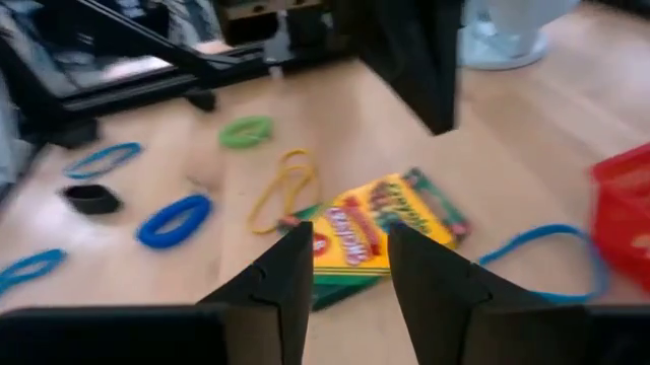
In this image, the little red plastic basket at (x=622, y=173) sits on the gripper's right.
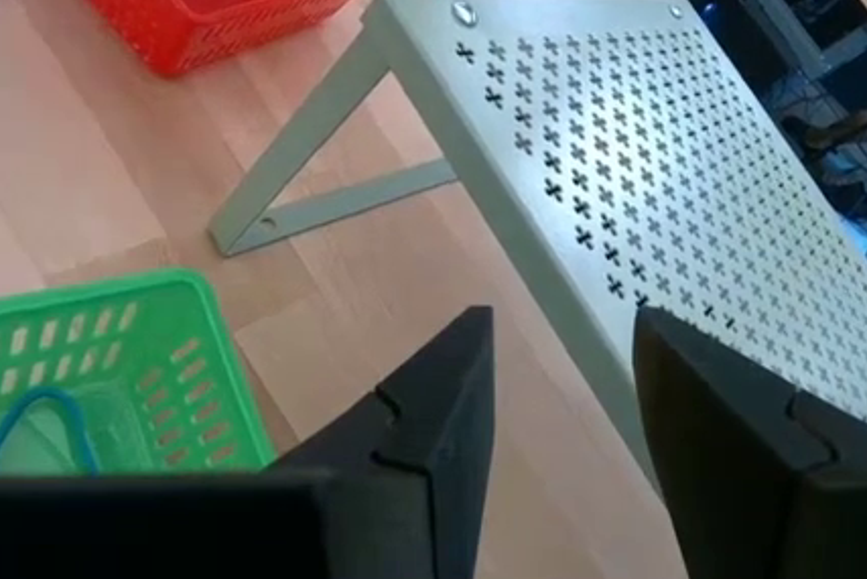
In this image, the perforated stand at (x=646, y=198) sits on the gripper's right.
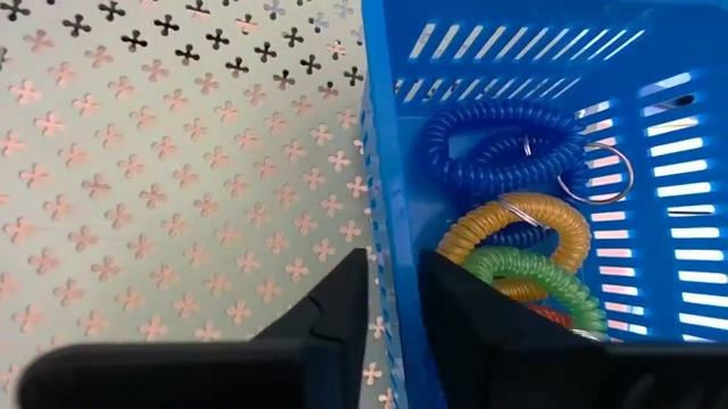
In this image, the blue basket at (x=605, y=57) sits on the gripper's right.
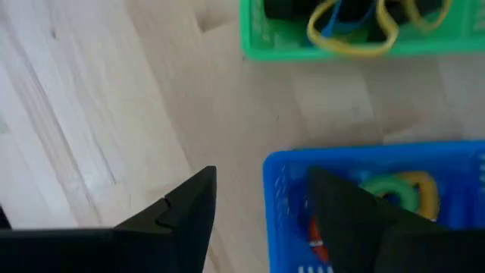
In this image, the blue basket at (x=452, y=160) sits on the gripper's right.
